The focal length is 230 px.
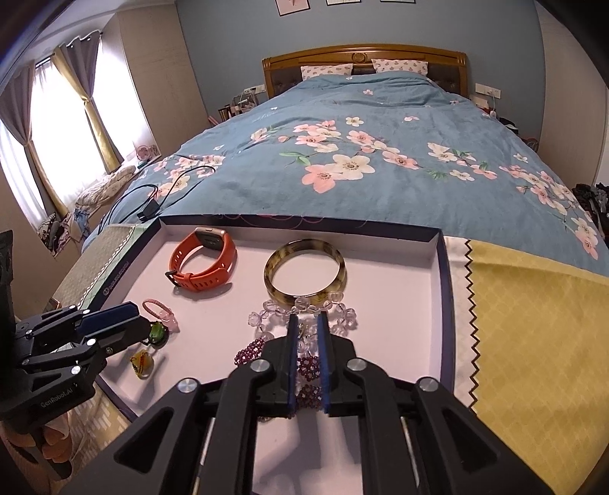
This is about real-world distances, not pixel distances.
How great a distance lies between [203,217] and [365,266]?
0.165 metres

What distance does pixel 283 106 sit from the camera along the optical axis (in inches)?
45.23

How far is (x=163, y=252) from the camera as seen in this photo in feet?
0.787

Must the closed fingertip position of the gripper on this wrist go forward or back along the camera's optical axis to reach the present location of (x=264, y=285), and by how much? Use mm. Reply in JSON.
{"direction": "forward", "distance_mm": 52}

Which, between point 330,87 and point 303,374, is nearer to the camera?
point 303,374

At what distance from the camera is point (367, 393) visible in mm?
64

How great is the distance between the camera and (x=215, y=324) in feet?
0.536

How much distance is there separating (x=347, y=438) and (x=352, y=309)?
0.081 meters

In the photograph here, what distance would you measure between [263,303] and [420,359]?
0.109 metres

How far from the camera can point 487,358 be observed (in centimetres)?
10.8

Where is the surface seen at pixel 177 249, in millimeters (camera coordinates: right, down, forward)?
(-127, -14, 207)

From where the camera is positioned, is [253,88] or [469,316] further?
[253,88]

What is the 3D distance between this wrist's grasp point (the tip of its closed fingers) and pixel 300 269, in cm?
6.4

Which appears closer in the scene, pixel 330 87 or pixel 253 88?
pixel 330 87

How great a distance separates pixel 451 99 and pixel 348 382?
1.734 meters

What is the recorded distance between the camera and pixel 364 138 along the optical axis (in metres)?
0.571

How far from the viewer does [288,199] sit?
38.6cm

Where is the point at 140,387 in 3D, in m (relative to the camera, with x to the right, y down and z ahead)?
(-0.131, 0.098, 0.132)

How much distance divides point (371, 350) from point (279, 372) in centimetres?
7.7

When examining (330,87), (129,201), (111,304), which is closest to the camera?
(111,304)

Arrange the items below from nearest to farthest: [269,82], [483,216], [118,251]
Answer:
[118,251]
[483,216]
[269,82]

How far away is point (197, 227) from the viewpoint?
212mm

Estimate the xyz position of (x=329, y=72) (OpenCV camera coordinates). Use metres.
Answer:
(0.185, -1.498, 1.378)

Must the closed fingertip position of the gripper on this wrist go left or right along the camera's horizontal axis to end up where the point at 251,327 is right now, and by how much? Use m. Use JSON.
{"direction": "left", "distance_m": 0.040}

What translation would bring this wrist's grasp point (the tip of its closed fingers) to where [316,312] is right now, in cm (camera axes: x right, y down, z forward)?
(0.6, -0.5, 2.0)

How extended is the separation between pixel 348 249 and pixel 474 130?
921mm

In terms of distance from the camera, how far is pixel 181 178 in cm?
70.1
